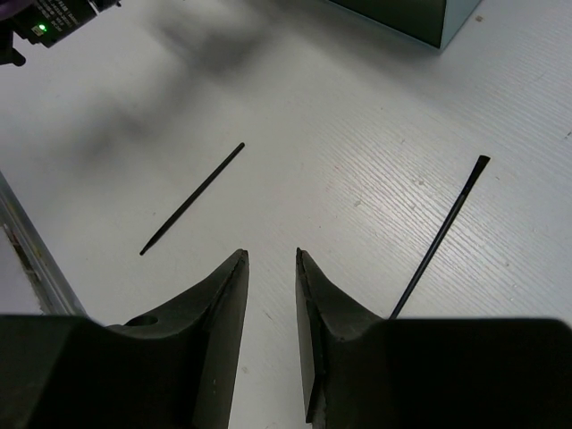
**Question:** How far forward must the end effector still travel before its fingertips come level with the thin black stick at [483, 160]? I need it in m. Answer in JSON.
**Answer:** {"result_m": 0.136}

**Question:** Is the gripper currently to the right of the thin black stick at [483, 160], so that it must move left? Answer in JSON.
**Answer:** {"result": false}

